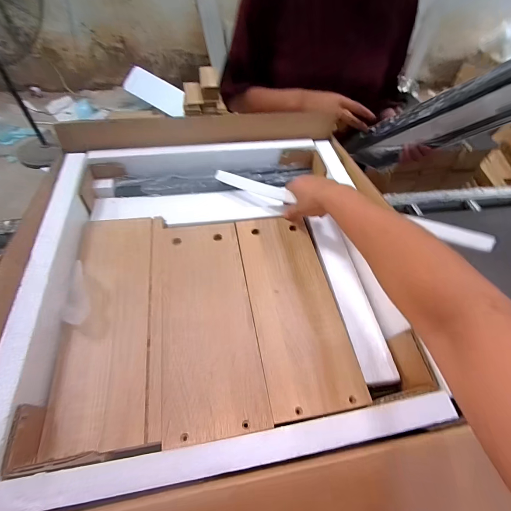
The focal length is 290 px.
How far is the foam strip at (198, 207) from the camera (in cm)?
49.2
